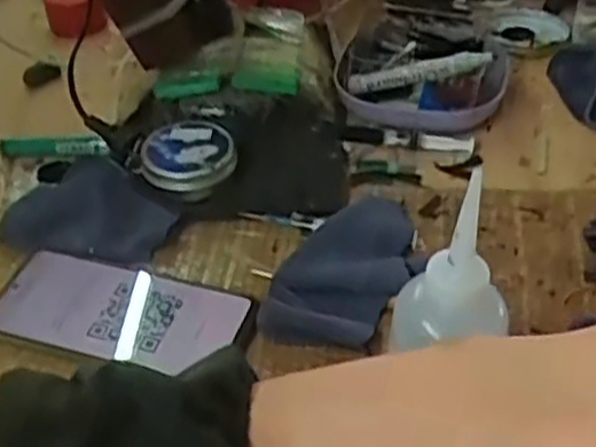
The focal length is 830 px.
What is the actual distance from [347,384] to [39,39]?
0.624m

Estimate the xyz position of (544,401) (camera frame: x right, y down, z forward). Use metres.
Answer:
(0.093, 0.067, 0.313)

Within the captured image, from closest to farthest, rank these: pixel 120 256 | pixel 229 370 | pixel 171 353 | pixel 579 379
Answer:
pixel 579 379, pixel 229 370, pixel 171 353, pixel 120 256

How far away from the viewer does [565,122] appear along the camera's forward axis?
68.3cm

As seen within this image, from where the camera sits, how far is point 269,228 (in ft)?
1.923

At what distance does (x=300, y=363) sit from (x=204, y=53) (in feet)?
0.895

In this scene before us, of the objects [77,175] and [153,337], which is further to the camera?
[77,175]

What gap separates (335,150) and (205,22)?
0.464 feet

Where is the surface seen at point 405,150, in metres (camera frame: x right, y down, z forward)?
(0.085, -0.058, 0.658)

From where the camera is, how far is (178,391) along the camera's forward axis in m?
0.339

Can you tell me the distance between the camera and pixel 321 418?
1.129 ft

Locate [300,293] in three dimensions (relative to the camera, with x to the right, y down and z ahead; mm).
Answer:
(2, 44, 520)

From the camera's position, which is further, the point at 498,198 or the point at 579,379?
the point at 498,198

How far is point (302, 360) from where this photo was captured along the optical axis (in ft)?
1.668

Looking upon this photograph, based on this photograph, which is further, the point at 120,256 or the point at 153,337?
the point at 120,256

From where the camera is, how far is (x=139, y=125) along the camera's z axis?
0.678 metres

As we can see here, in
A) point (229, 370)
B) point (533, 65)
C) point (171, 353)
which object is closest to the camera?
point (229, 370)

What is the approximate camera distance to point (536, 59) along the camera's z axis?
2.590 feet

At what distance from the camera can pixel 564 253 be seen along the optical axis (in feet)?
1.874

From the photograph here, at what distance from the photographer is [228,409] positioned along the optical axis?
0.345 m

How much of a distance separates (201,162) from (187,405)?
0.283 m

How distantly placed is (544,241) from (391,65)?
0.637 ft

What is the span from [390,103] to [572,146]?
0.150 m
